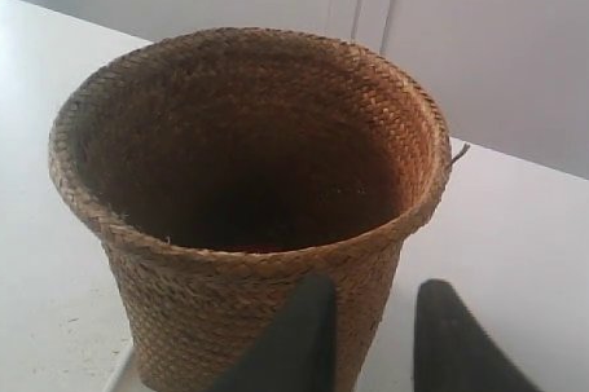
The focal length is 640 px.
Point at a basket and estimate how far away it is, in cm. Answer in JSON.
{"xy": [233, 163], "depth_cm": 58.2}
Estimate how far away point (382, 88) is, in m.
0.517
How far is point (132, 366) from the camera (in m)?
0.531
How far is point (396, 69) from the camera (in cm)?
51.1
